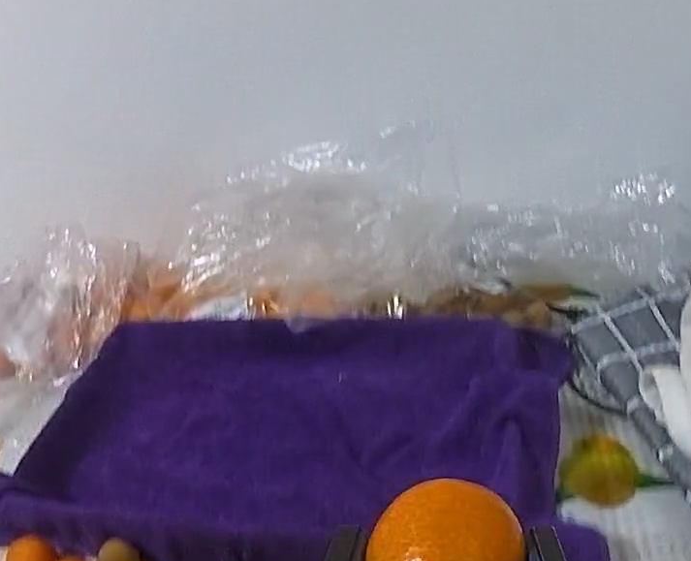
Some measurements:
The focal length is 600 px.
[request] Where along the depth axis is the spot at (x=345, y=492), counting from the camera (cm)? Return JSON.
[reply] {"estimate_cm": 34}
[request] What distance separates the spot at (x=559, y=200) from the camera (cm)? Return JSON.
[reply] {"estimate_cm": 52}
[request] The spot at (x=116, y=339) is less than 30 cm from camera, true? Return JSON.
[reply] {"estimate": false}
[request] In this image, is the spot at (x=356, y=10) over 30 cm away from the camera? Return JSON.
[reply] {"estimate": true}
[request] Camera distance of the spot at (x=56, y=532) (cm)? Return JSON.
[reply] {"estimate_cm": 32}
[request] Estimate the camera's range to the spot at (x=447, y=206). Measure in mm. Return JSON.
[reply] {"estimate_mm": 454}
